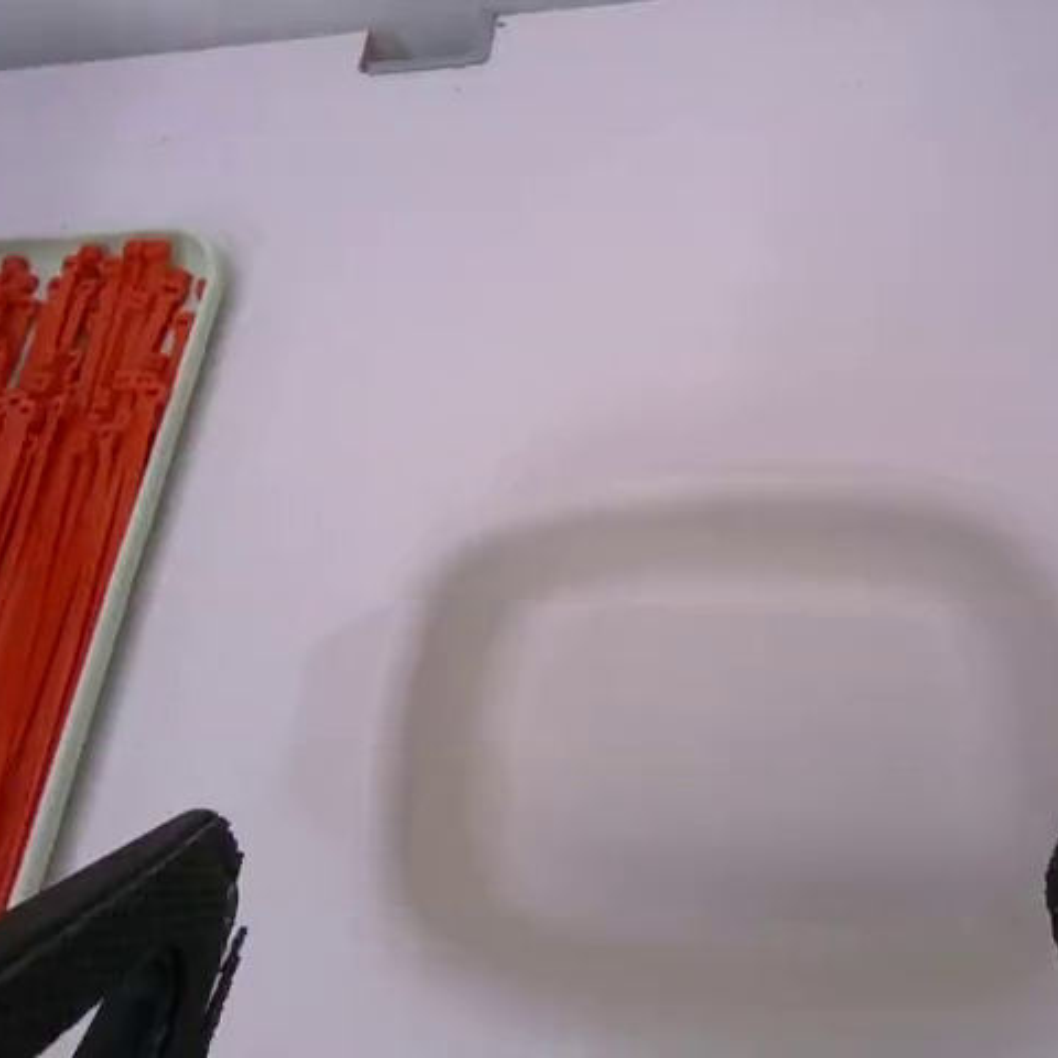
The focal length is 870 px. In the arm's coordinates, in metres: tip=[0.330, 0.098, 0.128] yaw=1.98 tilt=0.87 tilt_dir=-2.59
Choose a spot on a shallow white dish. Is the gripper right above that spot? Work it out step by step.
Shallow white dish: at (741, 730)
Spot straight below the gripper: (749, 891)
Gap right in the picture: about 0.000 m
Gap up in the picture: about 0.045 m
Picture right, in the arm's axes = (cos(yaw), sin(yaw)) = (cos(1.98), sin(1.98)) = (-0.398, 0.917)
Picture up, in the arm's axes = (-sin(yaw), cos(yaw)) = (-0.917, -0.398)
Move = gap right * picture right + gap up * picture up = 0.000 * (-0.398, 0.917) + 0.045 * (-0.917, -0.398) = (-0.041, -0.018) m
New position = tip + move = (0.330, 0.098) + (-0.041, -0.018) = (0.289, 0.080) m
Distance to move = sqrt((-0.041)^2 + (-0.018)^2) = 0.045 m
Lined up (within 0.02 m)? 0.045 >= 0.02, so no
